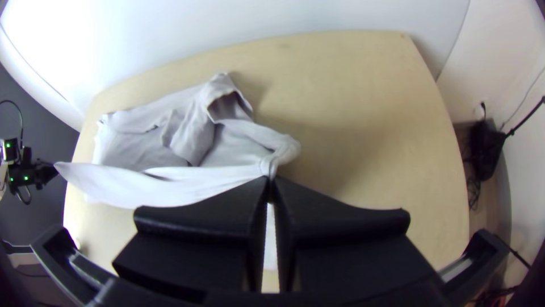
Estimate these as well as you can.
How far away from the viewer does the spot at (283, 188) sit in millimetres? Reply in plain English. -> The spot at (283, 188) sits 77 millimeters from the camera.
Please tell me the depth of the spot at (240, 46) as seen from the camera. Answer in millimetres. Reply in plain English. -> The depth of the spot at (240, 46) is 450 millimeters.
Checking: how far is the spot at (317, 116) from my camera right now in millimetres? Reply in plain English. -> The distance between the camera and the spot at (317, 116) comes out to 313 millimeters.
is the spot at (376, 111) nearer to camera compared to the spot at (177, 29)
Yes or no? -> yes
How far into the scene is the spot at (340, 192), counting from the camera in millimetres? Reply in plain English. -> The camera sees the spot at (340, 192) at a depth of 251 millimeters.
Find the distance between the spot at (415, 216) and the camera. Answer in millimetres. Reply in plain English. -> Seen from the camera, the spot at (415, 216) lies at a depth of 202 millimeters.
